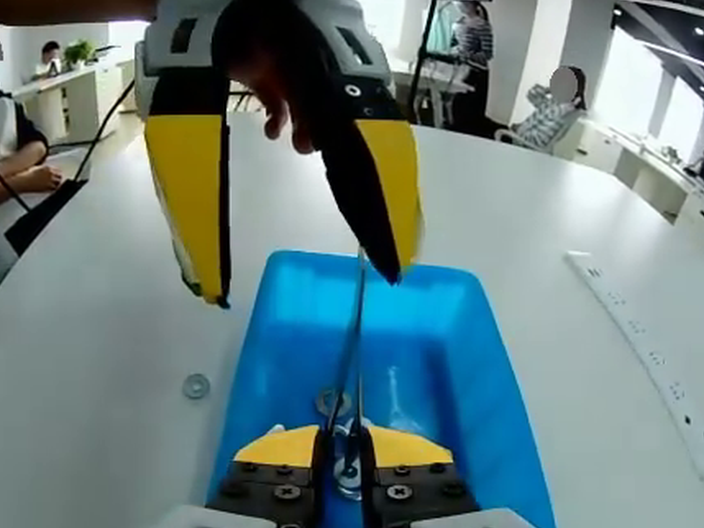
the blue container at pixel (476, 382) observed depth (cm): 16
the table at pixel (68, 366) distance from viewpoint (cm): 15
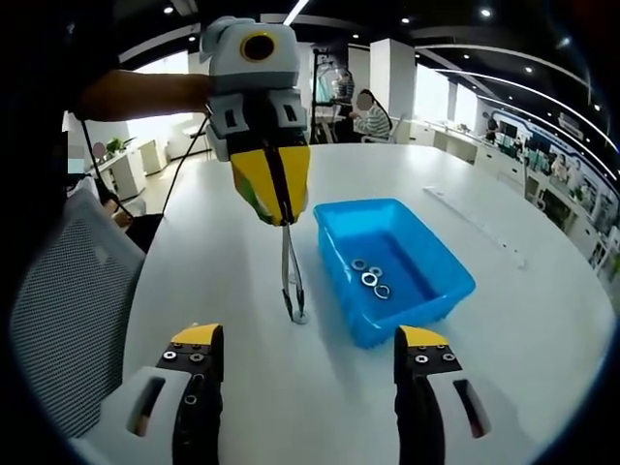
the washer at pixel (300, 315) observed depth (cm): 18
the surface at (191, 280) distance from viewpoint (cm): 21
